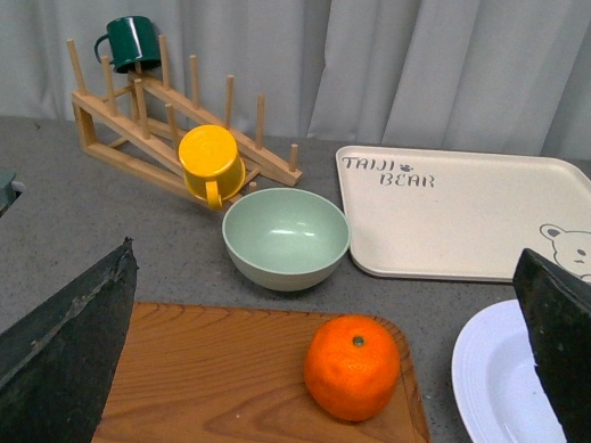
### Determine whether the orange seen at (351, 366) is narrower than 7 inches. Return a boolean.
True

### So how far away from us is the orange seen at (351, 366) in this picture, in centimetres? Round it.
Roughly 33 centimetres from the viewpoint.

